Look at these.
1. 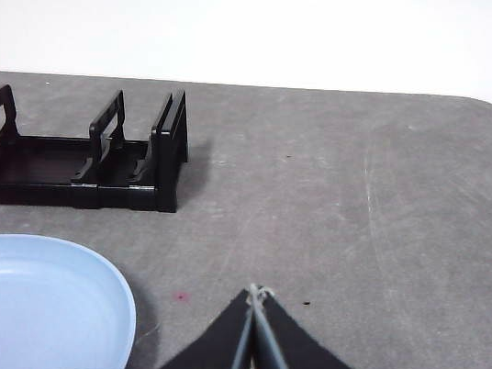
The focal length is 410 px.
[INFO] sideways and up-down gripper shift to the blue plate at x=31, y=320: left by 14 centimetres, down by 9 centimetres
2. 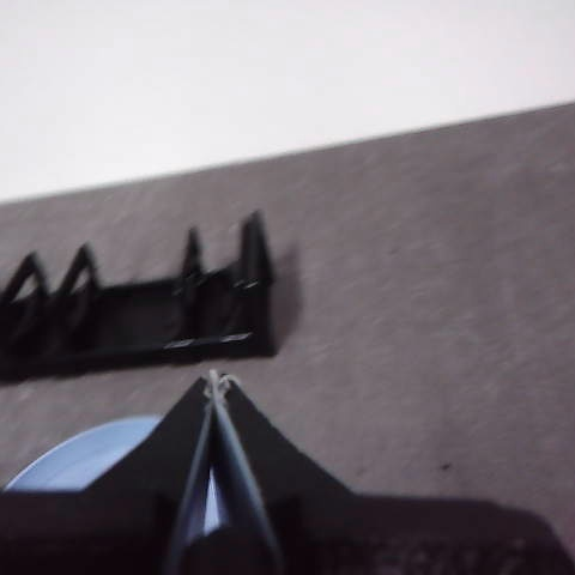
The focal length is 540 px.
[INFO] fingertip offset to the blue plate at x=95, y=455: left by 9 centimetres, down by 19 centimetres, forward by 21 centimetres
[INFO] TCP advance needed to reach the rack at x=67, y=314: 38 centimetres
